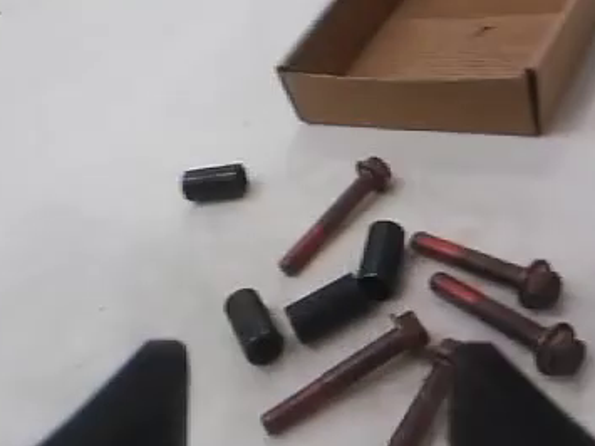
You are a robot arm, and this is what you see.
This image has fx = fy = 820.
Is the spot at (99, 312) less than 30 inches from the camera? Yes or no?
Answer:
Yes.
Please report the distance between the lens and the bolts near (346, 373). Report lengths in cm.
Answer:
33.0
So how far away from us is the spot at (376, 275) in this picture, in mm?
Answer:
352
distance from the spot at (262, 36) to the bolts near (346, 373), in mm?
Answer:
324
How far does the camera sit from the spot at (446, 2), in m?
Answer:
0.526
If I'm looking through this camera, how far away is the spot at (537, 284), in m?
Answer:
0.320
